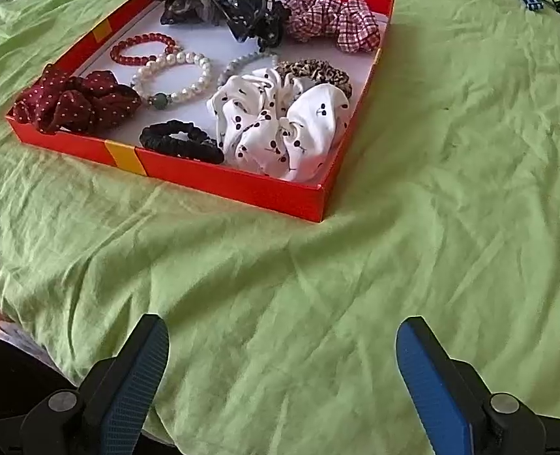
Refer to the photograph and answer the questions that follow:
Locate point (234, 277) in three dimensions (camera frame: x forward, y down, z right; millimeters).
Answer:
(204, 26, -23)

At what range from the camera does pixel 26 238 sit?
0.225 m

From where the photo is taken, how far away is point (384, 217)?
221mm

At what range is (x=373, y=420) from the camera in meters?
0.168

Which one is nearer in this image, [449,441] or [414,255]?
[449,441]

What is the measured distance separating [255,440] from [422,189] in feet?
0.557

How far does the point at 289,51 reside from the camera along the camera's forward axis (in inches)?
12.40

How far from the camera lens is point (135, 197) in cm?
23.8

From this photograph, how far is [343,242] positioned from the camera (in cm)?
21.3

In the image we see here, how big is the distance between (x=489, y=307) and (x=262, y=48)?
0.818 feet

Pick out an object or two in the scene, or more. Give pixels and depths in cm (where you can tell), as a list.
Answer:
- white dotted scrunchie (276,125): 21.5 cm
- pearl bracelet (172,79)
- dark red dotted scrunchie (73,102): 22.7 cm
- red bead bracelet (145,47)
- green cloth (549,156): 24.8 cm
- red tray (223,180): 22.1 cm

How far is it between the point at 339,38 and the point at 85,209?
0.236 m

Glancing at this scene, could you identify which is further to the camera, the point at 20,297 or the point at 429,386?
the point at 20,297

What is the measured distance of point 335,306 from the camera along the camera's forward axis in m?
0.196

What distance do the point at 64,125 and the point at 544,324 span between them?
1.029 ft

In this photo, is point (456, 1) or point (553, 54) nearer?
point (553, 54)

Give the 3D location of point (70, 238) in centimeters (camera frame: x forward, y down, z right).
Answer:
(21.7, 0.8, -12.6)

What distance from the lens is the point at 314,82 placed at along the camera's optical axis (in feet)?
0.846
